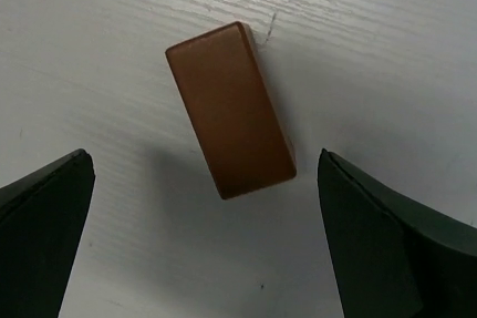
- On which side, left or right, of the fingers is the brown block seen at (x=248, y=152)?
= right
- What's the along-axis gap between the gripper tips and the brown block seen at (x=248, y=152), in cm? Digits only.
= 0.5
